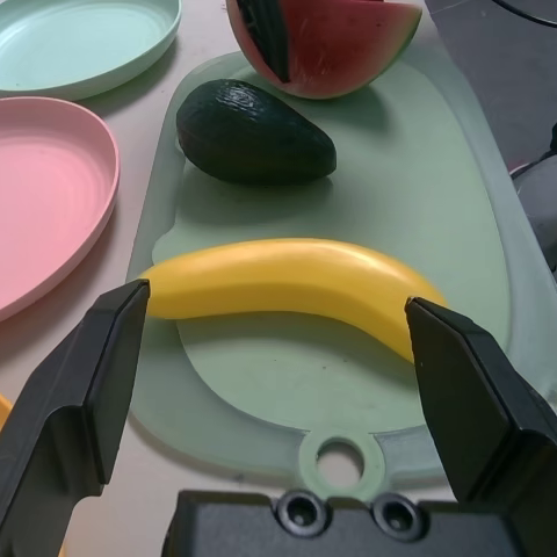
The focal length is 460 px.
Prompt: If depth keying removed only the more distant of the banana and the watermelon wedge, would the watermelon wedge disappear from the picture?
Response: yes

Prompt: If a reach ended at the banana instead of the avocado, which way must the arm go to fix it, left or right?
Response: left

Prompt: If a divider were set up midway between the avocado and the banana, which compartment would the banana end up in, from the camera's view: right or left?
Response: right

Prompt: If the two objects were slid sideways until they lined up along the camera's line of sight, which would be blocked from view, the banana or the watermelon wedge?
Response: the watermelon wedge

